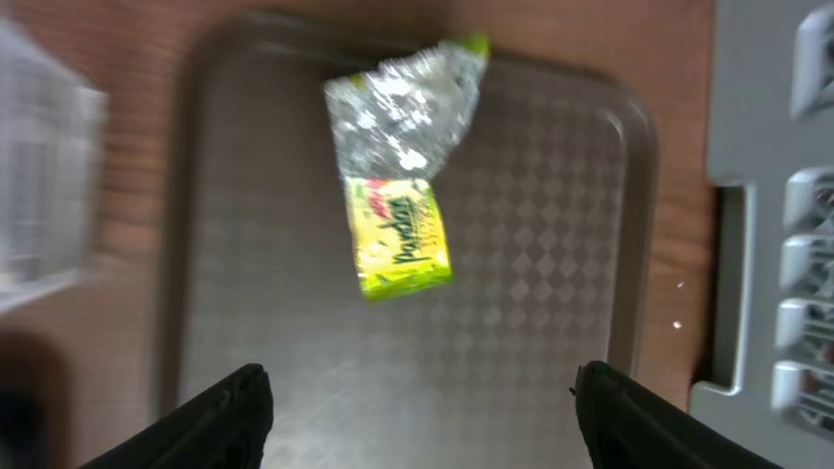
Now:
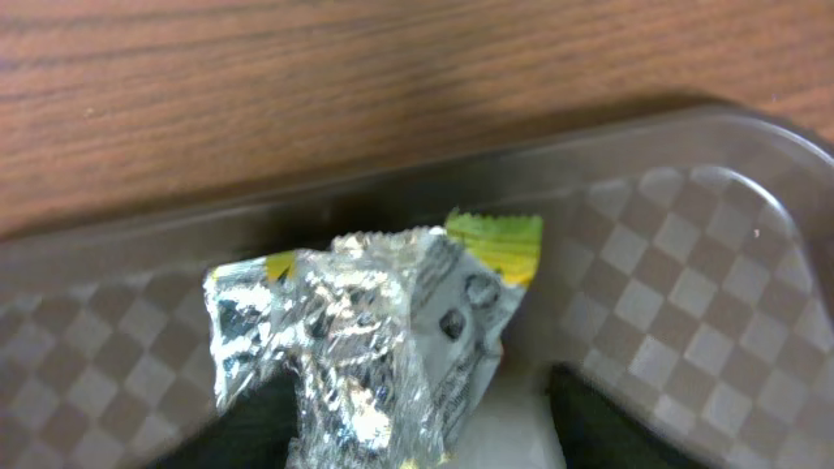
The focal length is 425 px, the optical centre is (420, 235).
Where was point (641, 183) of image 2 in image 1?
[552, 103]
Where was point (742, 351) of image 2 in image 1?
[565, 192]
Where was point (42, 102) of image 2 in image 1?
out of view
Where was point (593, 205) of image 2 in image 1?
[529, 105]
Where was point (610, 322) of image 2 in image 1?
[517, 159]
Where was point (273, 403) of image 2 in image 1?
on the gripper
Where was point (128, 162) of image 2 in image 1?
out of view
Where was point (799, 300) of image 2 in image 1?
[594, 179]
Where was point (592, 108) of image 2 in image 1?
[543, 60]
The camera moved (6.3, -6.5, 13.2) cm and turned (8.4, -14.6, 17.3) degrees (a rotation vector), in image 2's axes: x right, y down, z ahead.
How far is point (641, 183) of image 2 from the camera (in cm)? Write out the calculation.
Same point in image 1: (552, 103)
Lens distortion: small
Without the rotation = (552, 103) rotated by (-8.4, 14.6, -17.3) degrees = (632, 106)
Shift in y = 106 - 183 = -77 px
Pixels from centre = 106 - 235 = -129 px
Depth = (focal length * move down - pixels from centre * move ahead) / shift = (425 * (-6.5) - (-129) * 13.2) / (-77) = (-2762.5 - (-1702.8)) / (-77) = -1059.7 / (-77) = 13.8 cm
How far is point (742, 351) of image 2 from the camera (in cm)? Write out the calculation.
Same point in image 1: (565, 192)
Lens distortion: small
Without the rotation = (565, 192) rotated by (-8.4, 14.6, -17.3) degrees = (683, 189)
Shift in y = 189 - 351 = -162 px
Pixels from centre = 189 - 235 = -46 px
Depth = (focal length * move down - pixels from centre * move ahead) / shift = (425 * (-6.5) - (-46) * 13.2) / (-162) = (-2762.5 - (-607.2)) / (-162) = -2155.3 / (-162) = 13.3 cm
